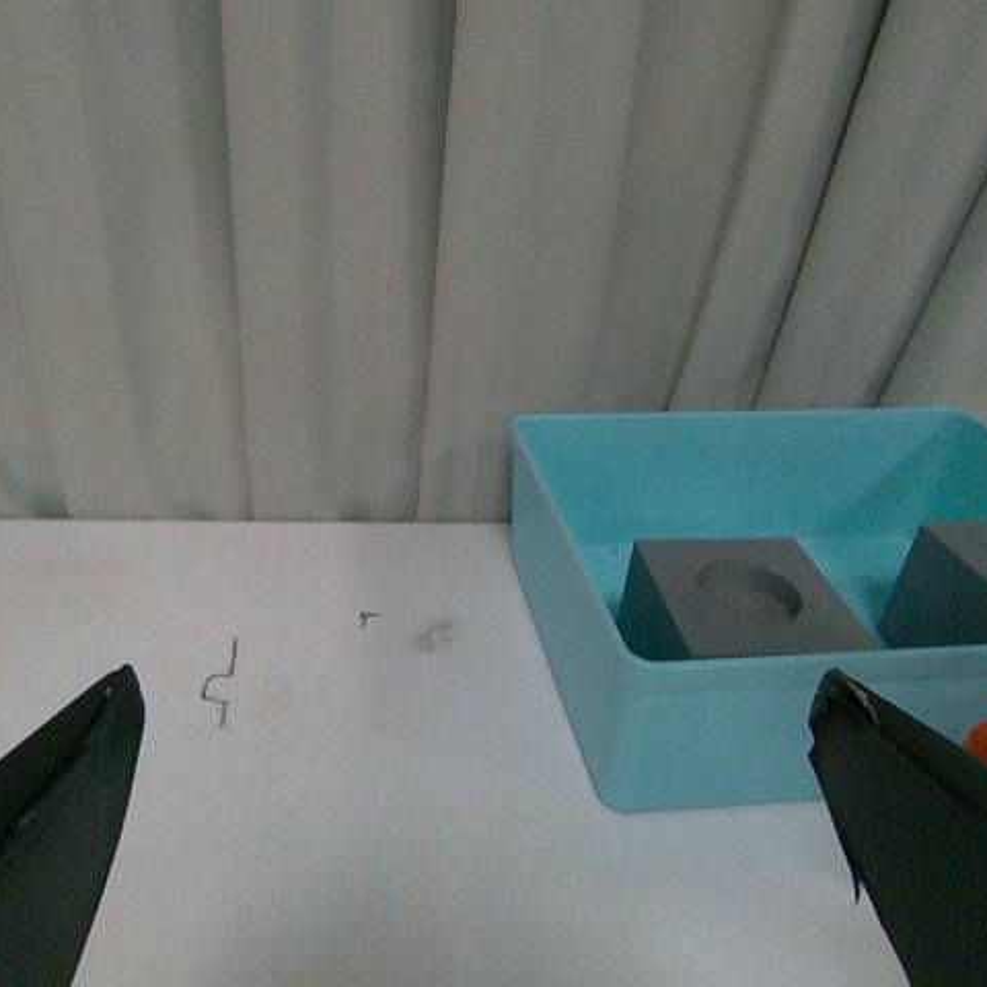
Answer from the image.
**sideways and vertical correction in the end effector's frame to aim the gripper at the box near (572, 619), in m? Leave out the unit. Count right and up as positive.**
(+0.086, -0.189)

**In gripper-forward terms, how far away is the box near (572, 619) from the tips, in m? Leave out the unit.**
0.254

